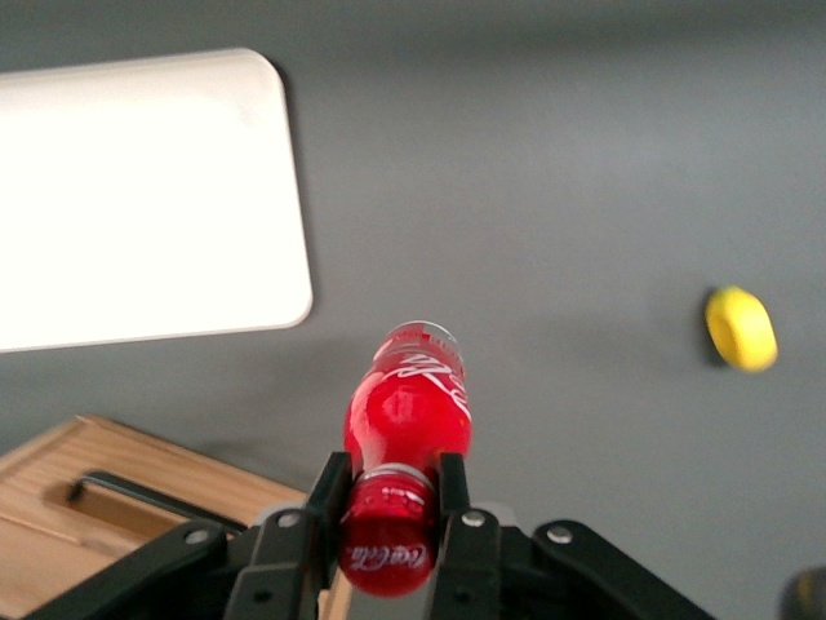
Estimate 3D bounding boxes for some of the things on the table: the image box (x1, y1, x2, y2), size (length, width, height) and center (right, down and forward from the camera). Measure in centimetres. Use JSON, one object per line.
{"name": "yellow lemon", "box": [706, 287, 778, 372], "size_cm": [8.0, 4.8, 4.8], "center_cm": [33.1, 1.9, 50.2]}

